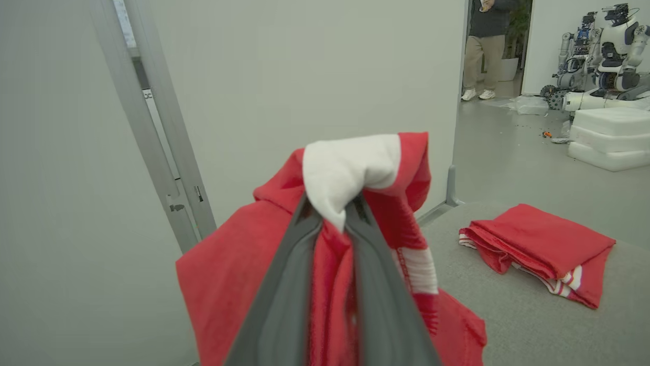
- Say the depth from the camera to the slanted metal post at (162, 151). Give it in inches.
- Close to 17.8 inches.
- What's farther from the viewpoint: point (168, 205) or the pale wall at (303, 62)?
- the pale wall at (303, 62)
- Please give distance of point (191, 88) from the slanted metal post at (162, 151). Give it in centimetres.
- Roughly 12.5 centimetres.
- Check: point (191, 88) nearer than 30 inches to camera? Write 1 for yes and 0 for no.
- 1
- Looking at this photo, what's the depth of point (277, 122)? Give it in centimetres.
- 56.6 centimetres or so.
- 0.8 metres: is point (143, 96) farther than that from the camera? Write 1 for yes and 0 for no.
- 0
